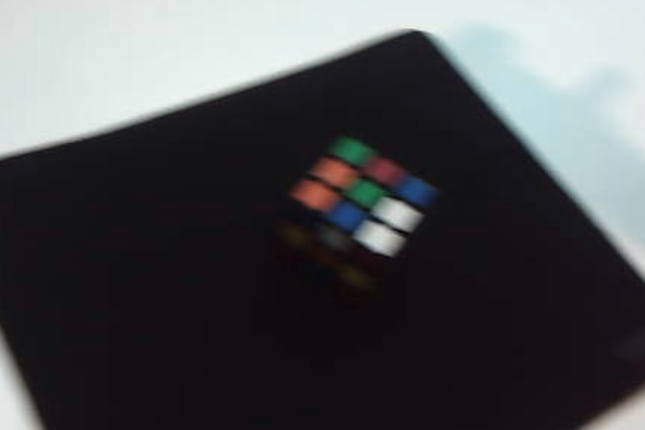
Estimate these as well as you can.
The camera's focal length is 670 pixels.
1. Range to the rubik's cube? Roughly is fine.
0.35 m
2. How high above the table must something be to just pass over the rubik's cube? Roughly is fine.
0.06 m
